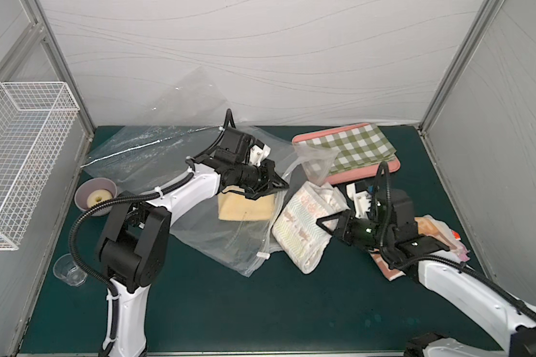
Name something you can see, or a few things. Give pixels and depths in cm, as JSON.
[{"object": "clear plastic cup", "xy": [64, 268], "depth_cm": 88.1}]
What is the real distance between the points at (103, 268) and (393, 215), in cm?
51.5
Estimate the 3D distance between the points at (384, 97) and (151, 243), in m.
0.972
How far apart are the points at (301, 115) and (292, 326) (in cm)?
69.5
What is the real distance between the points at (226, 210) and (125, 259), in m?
0.503
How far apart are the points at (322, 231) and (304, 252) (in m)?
0.065
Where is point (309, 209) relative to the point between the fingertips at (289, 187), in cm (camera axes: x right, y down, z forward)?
4.8, 5.2, -2.1
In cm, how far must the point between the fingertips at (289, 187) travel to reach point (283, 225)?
10.0
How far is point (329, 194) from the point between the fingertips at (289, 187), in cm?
10.1
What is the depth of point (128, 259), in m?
0.529
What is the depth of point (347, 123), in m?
1.253
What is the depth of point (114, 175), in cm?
111.9
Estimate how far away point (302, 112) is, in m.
1.237
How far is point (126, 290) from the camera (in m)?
0.553
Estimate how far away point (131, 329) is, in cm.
59.6
